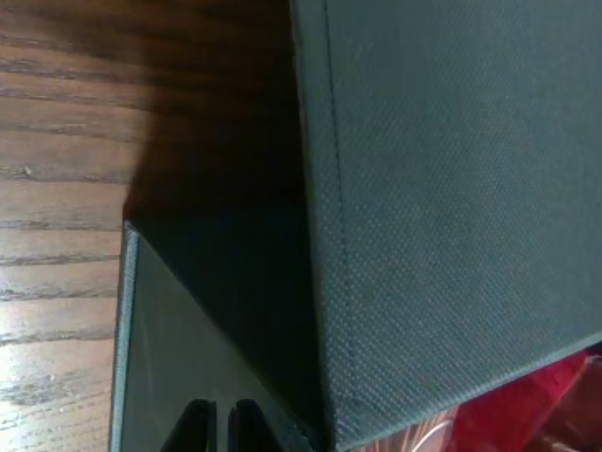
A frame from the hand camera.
Question: Measure pixel (131, 421) to pixel (535, 184), straight line. In mm, please.
Answer: 128 mm

Question: Give the depth of pixel (134, 96) relative to the camera. In mm, please.
Answer: 121 mm

Question: Please compare pixel (167, 93) and pixel (535, 184) and say which is nearer to the camera.
Answer: pixel (535, 184)

Question: Camera-to-pixel (526, 451) range in mm?
Answer: 198 mm

Question: What's the distance from my viewpoint to pixel (305, 363) in mm?
Answer: 98 mm

Question: Guess how far pixel (131, 421) is from the lens. In mm, please.
Answer: 159 mm

Question: I'm wondering how far pixel (305, 363) is from pixel (134, 96). In mm, please.
Answer: 71 mm

Question: the depth at pixel (86, 37) in mm?
Answer: 109 mm

